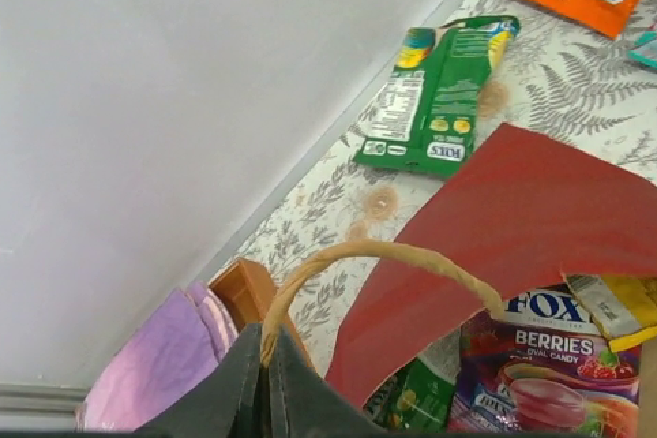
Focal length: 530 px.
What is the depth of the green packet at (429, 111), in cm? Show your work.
Physical size ~ 15.9 cm
Edge pixels: (407, 169), (464, 20)
Apparent size = sqrt((464 - 407)**2 + (169 - 20)**2) = 160 px
Distance from the camera = focal length * physical size / apparent size = 530 * 15.9 / 160 = 52.7 cm
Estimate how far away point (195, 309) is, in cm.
61.2
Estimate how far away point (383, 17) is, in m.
0.585
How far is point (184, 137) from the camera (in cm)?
57.2
